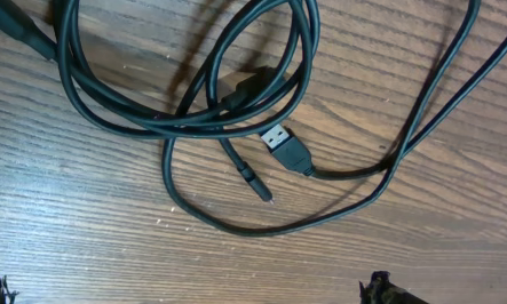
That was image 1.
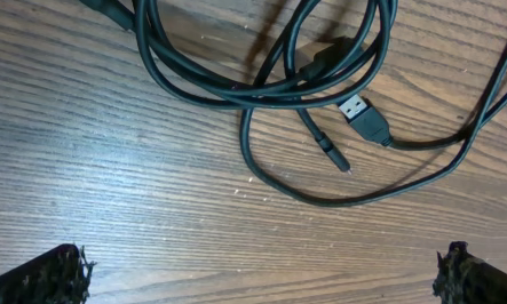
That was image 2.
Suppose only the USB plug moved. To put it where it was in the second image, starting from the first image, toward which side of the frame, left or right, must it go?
right
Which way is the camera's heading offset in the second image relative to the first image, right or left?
left
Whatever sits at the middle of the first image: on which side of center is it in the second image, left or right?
right
